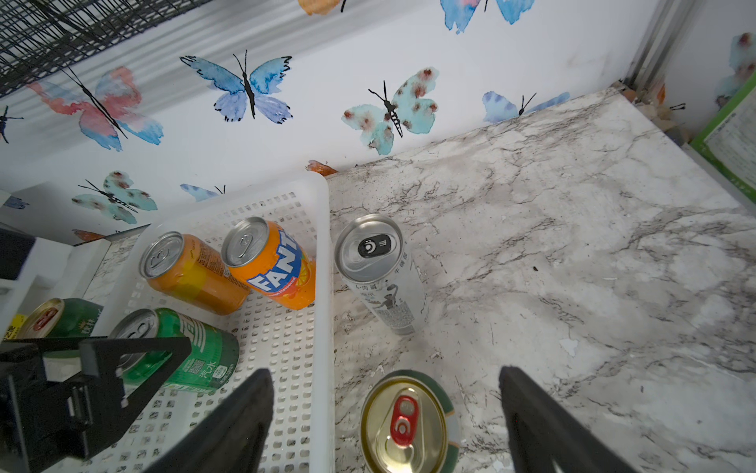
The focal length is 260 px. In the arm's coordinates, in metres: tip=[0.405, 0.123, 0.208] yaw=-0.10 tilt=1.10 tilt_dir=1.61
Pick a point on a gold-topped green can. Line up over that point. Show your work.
Gold-topped green can: pixel (404, 421)
Where the gripper would land: (417, 407)
Offset right in the picture ~ -0.008 m
Offset up in the picture ~ -0.007 m
Picture right, in the arm's axes = (cos(yaw), sin(yaw)) = (cos(-0.10), sin(-0.10)) = (0.995, -0.100)
Picture up, in the arm's axes = (-sin(yaw), cos(yaw)) = (0.100, 0.995)
Move = offset right * picture right + offset up * picture up = -0.008 * (0.995, -0.100) + (-0.007) * (0.100, 0.995) = (-0.009, -0.006) m
New position = tip + move = (0.405, 0.123) + (-0.009, -0.006) = (0.396, 0.117) m
Length of the move = sqrt((-0.009)**2 + (-0.006)**2) = 0.011 m
Already lined up (within 0.02 m)? 0.011 < 0.02, so yes
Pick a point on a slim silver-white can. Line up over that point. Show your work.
Slim silver-white can: pixel (380, 270)
Where the gripper would land: (417, 407)
Offset right in the picture ~ -0.015 m
Offset up in the picture ~ 0.074 m
Picture right, in the arm's axes = (cos(yaw), sin(yaw)) = (cos(-0.10), sin(-0.10)) = (0.995, -0.100)
Picture up, in the arm's axes = (-sin(yaw), cos(yaw)) = (0.100, 0.995)
Move = offset right * picture right + offset up * picture up = -0.015 * (0.995, -0.100) + 0.074 * (0.100, 0.995) = (-0.008, 0.075) m
New position = tip + move = (0.405, 0.123) + (-0.008, 0.075) = (0.397, 0.198) m
Length of the move = sqrt((-0.008)**2 + 0.075**2) = 0.075 m
Already lined up (within 0.02 m)? 0.075 >= 0.02, so no
